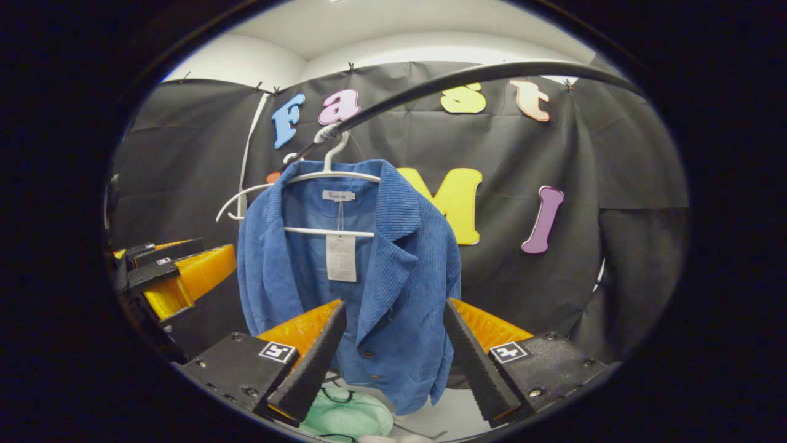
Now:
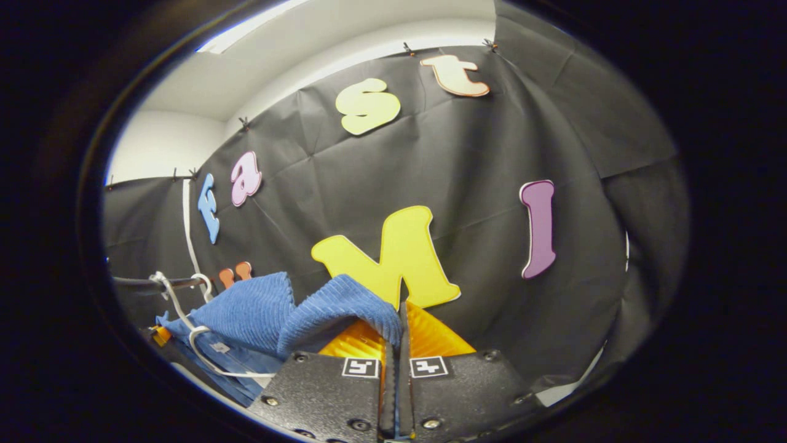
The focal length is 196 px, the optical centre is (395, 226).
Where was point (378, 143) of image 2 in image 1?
[461, 123]
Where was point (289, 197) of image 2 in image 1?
[379, 132]
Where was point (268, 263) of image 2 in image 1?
hidden
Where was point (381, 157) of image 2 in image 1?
[461, 133]
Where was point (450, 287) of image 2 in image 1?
[474, 233]
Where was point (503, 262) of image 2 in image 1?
[512, 231]
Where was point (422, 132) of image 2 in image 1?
[492, 128]
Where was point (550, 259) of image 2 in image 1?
[543, 247]
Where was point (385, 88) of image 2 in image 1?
[479, 89]
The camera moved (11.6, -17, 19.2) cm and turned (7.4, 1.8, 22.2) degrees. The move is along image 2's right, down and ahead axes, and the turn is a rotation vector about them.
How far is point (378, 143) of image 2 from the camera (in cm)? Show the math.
Match in image 1: (461, 123)
Lens distortion: too large to triangulate
Depth ≈ 52.1 cm
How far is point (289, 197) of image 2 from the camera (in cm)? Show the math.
Match in image 1: (379, 132)
Lens distortion: too large to triangulate
Depth ≈ 56.2 cm
